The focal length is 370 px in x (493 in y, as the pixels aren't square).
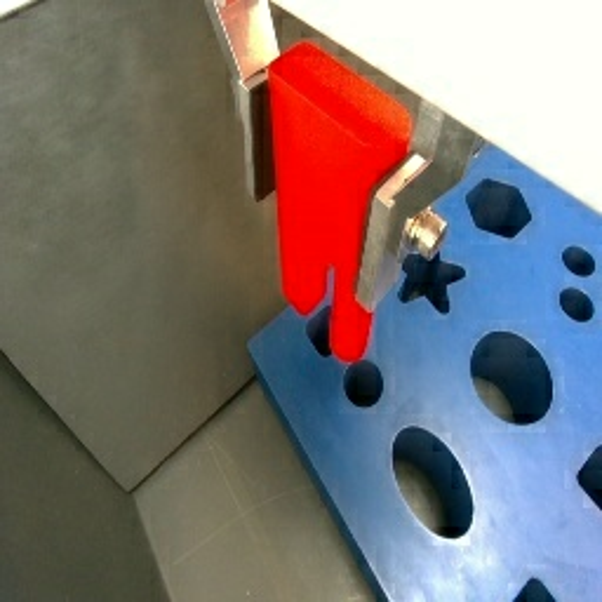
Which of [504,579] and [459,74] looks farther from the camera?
[504,579]

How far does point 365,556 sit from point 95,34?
25.4 centimetres

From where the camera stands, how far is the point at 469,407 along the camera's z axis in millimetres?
199

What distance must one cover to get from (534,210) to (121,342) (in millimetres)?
281

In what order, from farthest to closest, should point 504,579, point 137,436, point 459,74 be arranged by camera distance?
point 137,436, point 504,579, point 459,74

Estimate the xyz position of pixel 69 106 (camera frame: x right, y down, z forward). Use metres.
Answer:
(-0.126, -0.083, 0.205)

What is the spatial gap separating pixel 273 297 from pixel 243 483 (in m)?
0.097

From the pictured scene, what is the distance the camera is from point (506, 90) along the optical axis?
67 mm

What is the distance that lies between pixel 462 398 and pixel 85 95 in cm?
24.7

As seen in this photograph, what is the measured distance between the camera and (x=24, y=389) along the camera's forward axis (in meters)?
0.213

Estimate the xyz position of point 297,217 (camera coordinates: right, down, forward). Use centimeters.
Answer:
(0.1, -2.6, 15.0)

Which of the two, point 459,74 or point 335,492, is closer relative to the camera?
point 459,74

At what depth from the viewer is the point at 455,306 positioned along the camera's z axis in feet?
0.738

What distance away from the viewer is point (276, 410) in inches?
9.52

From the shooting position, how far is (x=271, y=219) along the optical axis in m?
0.259

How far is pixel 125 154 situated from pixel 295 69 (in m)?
0.138

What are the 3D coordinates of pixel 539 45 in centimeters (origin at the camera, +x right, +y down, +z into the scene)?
(4.0, -3.2, 6.0)

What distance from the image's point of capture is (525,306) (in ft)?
0.724

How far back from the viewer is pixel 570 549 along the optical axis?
0.168m

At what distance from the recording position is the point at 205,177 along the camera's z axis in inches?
9.38

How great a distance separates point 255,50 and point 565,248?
0.724 feet

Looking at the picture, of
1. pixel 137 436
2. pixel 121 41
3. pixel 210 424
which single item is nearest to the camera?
pixel 121 41

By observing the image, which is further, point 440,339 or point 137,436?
point 137,436
